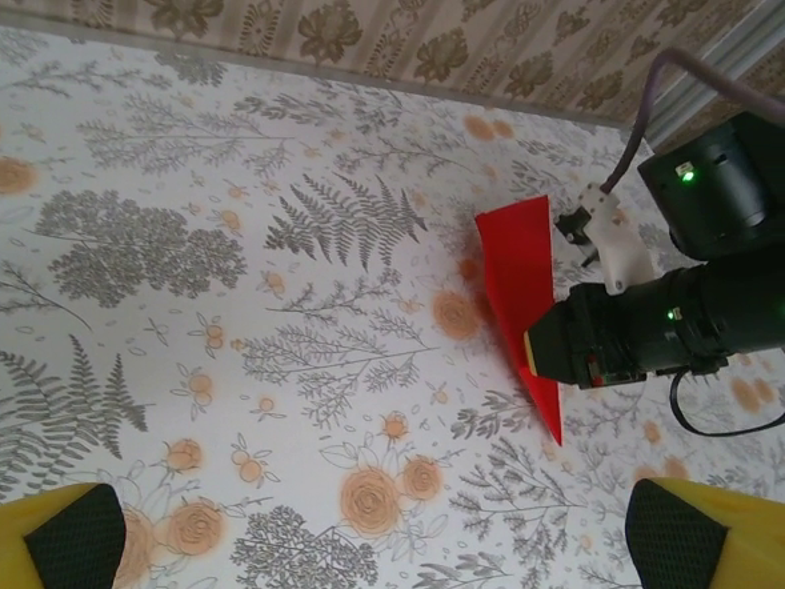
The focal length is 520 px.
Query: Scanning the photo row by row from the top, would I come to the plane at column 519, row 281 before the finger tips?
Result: Yep.
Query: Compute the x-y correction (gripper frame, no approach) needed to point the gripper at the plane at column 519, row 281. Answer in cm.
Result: You'd move 12.7 cm right and 9.1 cm down.
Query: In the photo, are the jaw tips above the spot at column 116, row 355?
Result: Nope.
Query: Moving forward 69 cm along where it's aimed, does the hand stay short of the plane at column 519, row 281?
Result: Nope.
